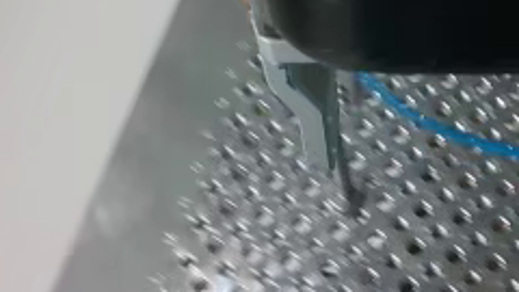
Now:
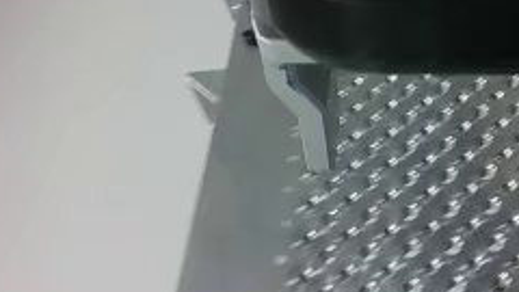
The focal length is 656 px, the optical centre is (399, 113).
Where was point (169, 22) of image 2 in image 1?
out of view
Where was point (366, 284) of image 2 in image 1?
out of view
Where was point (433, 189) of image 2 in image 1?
out of view
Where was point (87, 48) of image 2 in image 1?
out of view
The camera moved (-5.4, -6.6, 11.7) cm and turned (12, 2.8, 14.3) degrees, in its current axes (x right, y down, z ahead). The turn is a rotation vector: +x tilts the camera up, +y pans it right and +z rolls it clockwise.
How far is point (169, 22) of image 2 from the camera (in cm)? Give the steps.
Same point in image 1: out of view, so can't triangulate
Estimated depth ≈ 151.8 cm
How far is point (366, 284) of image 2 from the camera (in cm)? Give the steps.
Same point in image 1: out of view, so can't triangulate
Estimated depth ≈ 30.6 cm
